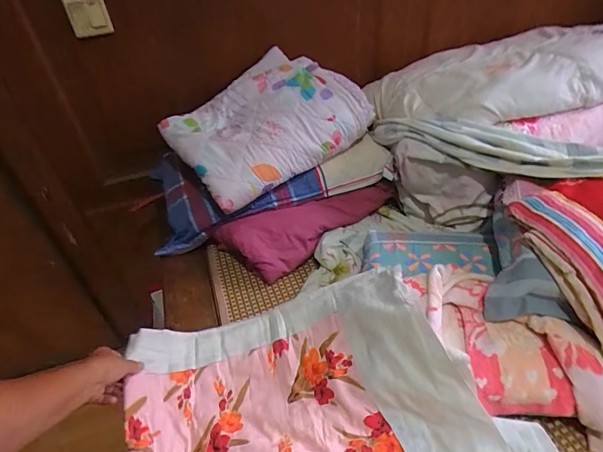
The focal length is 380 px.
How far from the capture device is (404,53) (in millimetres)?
1366

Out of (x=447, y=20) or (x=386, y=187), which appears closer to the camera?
(x=386, y=187)

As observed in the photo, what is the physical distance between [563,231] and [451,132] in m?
0.328

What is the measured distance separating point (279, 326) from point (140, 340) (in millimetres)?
243

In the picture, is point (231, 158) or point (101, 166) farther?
point (101, 166)

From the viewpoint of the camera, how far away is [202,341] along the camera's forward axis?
0.713 metres

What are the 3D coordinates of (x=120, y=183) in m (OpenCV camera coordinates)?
(-0.556, -0.129, 1.165)

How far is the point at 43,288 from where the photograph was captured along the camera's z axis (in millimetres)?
1206

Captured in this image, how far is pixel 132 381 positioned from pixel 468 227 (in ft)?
2.439

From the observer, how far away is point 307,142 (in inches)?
37.45

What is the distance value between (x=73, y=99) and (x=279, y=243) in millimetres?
699

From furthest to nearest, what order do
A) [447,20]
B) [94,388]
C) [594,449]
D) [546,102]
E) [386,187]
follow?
[447,20]
[386,187]
[546,102]
[594,449]
[94,388]

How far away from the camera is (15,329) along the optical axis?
1199mm

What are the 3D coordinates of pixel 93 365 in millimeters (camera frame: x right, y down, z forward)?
(-288, 193, 524)

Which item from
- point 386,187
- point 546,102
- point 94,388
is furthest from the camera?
point 386,187

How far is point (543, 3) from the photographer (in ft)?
4.386

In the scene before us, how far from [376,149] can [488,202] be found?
308 mm

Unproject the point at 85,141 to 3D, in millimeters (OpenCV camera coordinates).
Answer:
(-630, -246, 1105)

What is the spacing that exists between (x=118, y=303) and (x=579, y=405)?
127.9 centimetres

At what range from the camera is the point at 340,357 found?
623mm

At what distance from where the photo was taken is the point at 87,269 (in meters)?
1.252

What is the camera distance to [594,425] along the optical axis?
0.546m

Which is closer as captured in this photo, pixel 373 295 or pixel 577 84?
pixel 373 295
